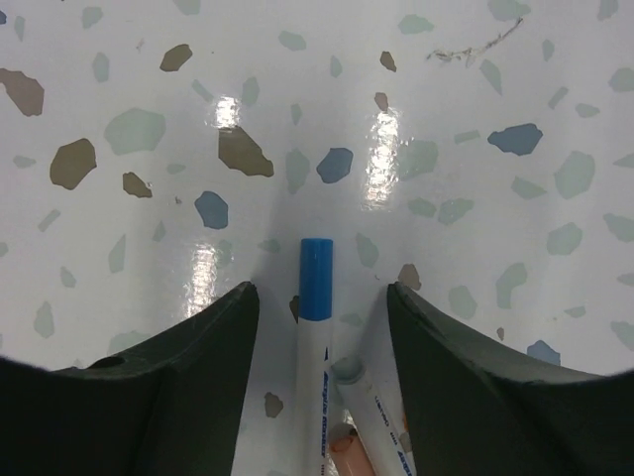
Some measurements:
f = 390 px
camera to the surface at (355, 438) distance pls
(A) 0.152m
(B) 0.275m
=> A
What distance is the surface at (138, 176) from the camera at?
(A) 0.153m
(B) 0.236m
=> A
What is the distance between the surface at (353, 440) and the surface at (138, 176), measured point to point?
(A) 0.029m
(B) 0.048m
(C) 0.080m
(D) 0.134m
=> D
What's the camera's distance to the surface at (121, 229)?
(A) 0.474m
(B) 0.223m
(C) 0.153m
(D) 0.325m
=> C
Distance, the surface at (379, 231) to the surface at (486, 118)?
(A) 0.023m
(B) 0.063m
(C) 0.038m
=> B
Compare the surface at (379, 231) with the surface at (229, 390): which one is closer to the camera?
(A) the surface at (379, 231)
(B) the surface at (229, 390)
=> B
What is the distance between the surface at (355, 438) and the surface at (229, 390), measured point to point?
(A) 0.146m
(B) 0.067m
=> B
